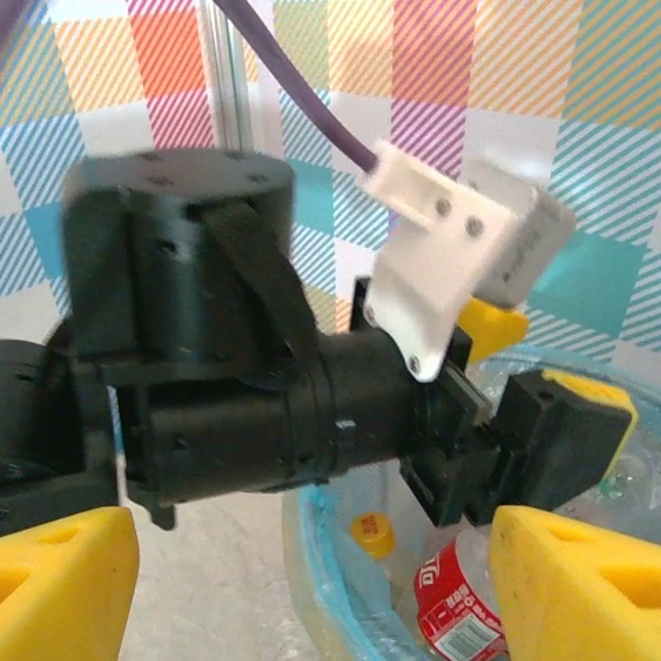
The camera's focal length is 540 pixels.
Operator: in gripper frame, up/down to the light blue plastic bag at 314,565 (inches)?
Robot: 6.1 inches down
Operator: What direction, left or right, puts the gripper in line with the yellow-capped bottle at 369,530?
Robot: Right
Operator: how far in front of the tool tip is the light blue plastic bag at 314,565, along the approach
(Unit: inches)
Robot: 4.9 inches
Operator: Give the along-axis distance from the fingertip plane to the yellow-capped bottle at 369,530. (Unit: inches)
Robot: 8.5 inches
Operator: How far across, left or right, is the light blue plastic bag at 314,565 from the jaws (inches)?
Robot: 0.1 inches right
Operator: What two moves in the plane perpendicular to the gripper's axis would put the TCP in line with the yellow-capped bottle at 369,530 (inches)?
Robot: 1.7 inches right, then 8.8 inches down
